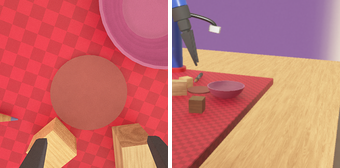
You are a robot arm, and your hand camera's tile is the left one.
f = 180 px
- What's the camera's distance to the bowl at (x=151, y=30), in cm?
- 20.4 centimeters
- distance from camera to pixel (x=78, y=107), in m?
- 0.216 meters
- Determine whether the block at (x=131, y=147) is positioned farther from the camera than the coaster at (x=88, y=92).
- no
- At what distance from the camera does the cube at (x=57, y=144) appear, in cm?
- 18.7 centimeters
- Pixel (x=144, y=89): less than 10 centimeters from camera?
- no
